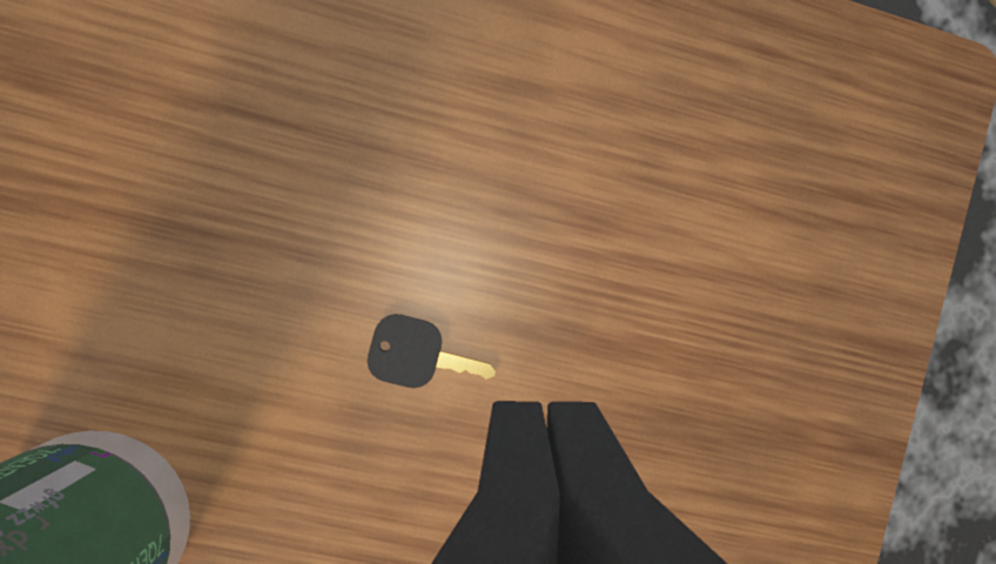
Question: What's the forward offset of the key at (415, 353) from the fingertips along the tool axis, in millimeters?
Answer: about 107mm

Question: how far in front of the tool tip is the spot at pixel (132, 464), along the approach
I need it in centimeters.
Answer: about 8.1cm

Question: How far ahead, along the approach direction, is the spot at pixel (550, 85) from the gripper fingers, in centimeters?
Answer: about 13.3cm

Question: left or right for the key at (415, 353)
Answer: left

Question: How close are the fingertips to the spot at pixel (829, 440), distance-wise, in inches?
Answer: about 7.5in

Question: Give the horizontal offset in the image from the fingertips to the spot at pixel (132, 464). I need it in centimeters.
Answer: left by 13.7cm

